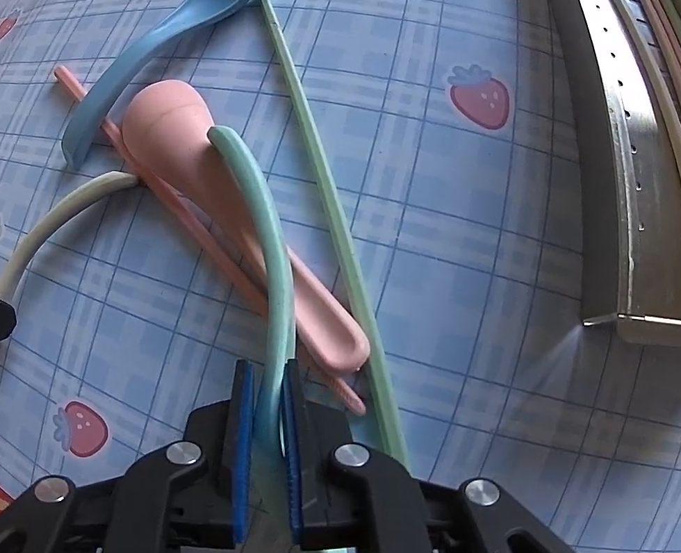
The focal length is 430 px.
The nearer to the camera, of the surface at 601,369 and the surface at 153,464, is the surface at 153,464.
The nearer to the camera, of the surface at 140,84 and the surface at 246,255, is the surface at 246,255.
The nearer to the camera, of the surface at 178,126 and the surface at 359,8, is the surface at 178,126.
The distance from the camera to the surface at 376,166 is 0.151 meters.
